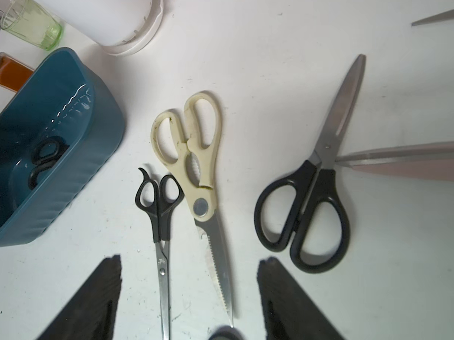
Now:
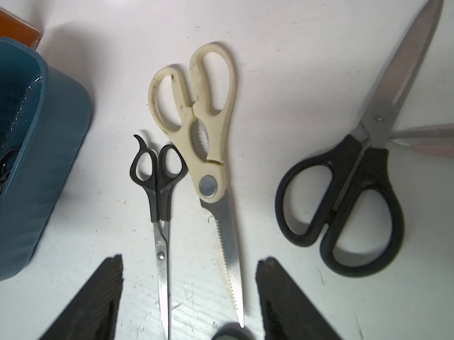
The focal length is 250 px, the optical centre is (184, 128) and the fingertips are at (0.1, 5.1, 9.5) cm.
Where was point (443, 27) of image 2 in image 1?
[366, 78]
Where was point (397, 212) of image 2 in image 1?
[344, 218]
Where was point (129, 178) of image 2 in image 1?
[134, 205]
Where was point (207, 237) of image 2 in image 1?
[201, 252]
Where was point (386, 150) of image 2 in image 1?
[334, 170]
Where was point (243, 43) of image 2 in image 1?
[226, 92]
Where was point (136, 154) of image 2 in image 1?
[140, 185]
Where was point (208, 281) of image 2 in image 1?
[203, 291]
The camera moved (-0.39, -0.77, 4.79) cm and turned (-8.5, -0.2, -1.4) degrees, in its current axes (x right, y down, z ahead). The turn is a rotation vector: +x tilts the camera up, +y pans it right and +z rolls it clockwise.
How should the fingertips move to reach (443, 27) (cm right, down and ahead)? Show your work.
In image 1: (366, 78)
Lens distortion: small
Corrected for the turn = (366, 78) rotated by (8.5, 0.2, 1.4) degrees = (377, 43)
Shift in x = 377 - 443 = -66 px
Pixels from centre = 377 - 184 = 193 px
Depth = (focal length × move right - pixels from centre × move ahead) / shift = (250 × (-0.39) - 193 × 4.79) / (-66) = (-97.5 - 924.47) / (-66) = -1021.97 / (-66) = 15.5 cm
Right of the camera ≈ 16.1 cm
Down from the camera ≈ -5.9 cm
From the fingertips = (right, down, depth) - fingertips = (16.1, -5.9, 15.5) - (0.1, 5.1, 9.5) = (16.0, -11.0, 6.0) cm
Would the fingertips close on that exact spot? no
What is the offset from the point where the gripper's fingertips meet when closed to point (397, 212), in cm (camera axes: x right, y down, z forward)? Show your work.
In image 1: (344, 218)
Lens distortion: small
Corrected for the turn = (344, 218) rotated by (8.5, 0.2, 1.4) degrees = (337, 182)
Shift in x = 337 - 397 = -60 px
Pixels from centre = 337 - 184 = 153 px
Depth = (focal length × move right - pixels from centre × move ahead) / shift = (250 × (-0.39) - 153 × 4.79) / (-60) = (-97.5 - 732.87) / (-60) = -830.37 / (-60) = 13.8 cm
Right of the camera ≈ 11.8 cm
Down from the camera ≈ 4.3 cm
From the fingertips = (right, down, depth) - fingertips = (11.8, 4.3, 13.8) - (0.1, 5.1, 9.5) = (11.7, -0.8, 4.3) cm
Would the fingertips close on that exact spot? no
